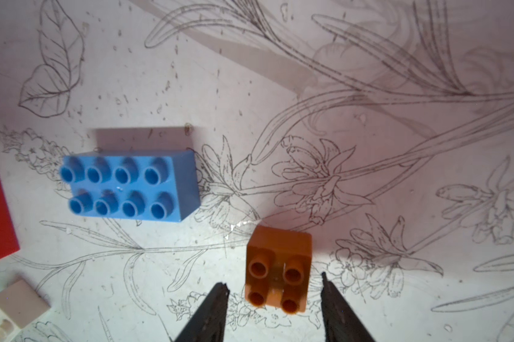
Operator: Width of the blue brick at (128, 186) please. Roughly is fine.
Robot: 3 cm wide.
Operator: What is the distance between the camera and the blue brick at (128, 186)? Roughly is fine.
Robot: The depth is 10 cm.
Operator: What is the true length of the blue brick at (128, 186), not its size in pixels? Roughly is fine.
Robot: Approximately 7 cm.
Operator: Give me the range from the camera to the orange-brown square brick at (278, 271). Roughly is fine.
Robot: Somewhere near 10 cm.
